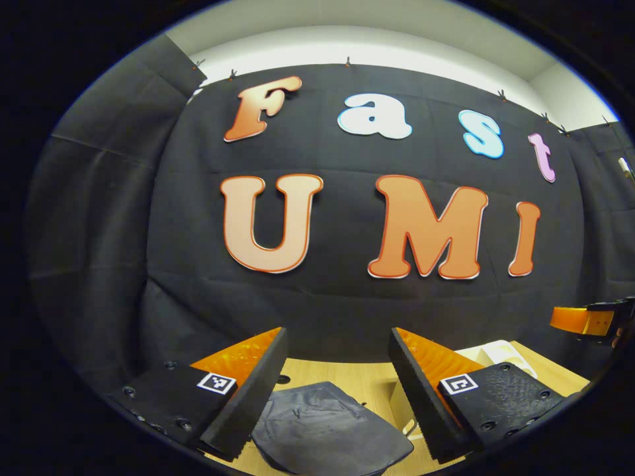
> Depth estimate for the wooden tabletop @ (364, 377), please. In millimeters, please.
540 mm
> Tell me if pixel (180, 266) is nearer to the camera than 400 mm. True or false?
false
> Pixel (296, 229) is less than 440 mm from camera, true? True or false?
false
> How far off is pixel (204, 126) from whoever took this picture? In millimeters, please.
623 mm
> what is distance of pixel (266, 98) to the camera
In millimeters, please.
581 mm
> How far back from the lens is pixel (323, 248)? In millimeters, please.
579 mm
